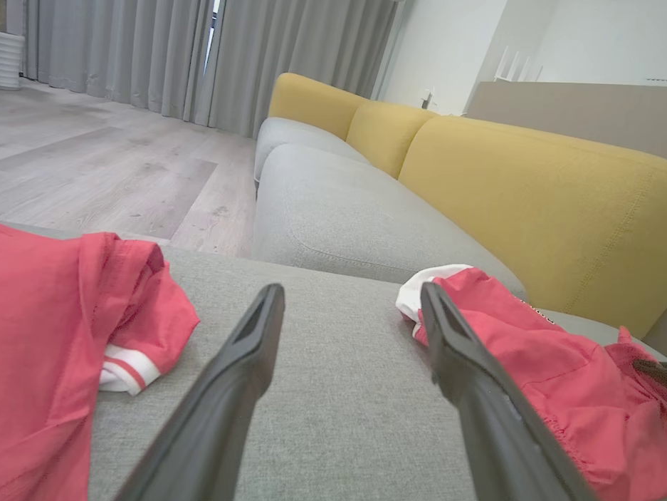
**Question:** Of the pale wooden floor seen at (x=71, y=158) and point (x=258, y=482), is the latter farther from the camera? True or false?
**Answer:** false

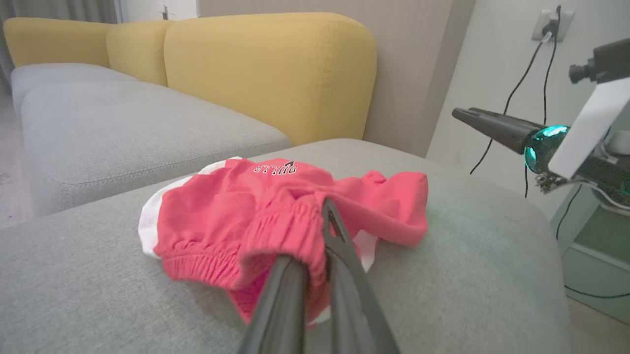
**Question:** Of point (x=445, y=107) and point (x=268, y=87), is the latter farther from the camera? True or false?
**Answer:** false

